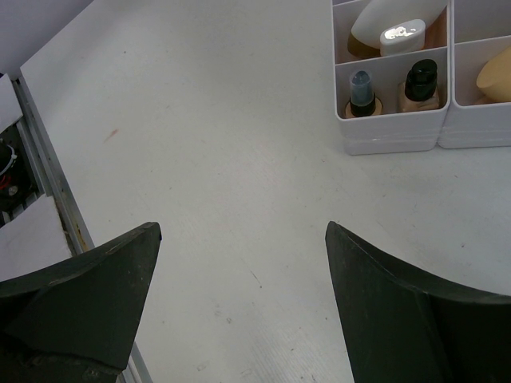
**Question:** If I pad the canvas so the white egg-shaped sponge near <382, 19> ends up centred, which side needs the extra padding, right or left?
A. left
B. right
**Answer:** B.

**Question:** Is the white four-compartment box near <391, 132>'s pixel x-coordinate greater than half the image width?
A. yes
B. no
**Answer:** A.

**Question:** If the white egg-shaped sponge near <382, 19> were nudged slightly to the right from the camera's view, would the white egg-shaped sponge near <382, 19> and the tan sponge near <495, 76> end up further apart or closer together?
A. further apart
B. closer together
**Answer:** B.

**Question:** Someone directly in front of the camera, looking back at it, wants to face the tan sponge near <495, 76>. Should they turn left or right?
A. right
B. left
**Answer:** B.

